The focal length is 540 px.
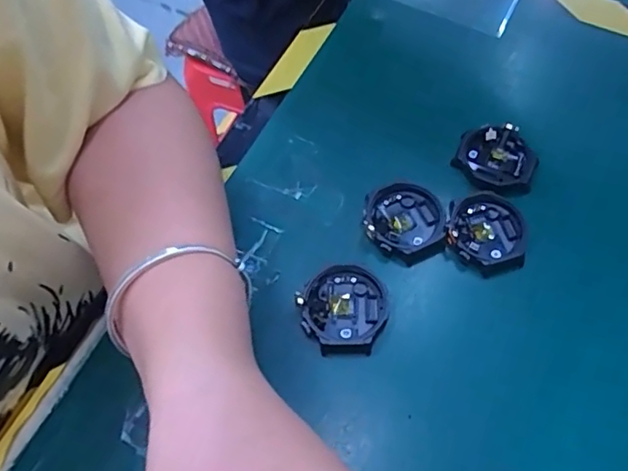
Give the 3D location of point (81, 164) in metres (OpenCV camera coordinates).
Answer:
(-0.115, -0.035, 0.295)

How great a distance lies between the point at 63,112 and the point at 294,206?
0.14 metres

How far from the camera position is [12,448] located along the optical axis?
11.17 inches

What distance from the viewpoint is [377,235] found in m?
0.32

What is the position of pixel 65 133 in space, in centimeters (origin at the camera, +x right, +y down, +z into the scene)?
(-11.6, -4.8, 28.0)

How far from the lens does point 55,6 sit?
24.9 centimetres

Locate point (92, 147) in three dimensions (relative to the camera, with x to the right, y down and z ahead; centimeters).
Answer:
(-10.9, -4.4, 29.4)

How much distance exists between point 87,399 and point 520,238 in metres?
0.26

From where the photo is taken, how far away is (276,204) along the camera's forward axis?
35.1 cm

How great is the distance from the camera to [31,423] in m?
0.29

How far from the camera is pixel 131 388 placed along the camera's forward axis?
0.30m

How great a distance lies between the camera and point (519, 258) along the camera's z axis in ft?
1.03

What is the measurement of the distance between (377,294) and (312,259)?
0.05 m

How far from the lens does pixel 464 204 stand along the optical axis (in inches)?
13.22

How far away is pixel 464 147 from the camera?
14.23 inches
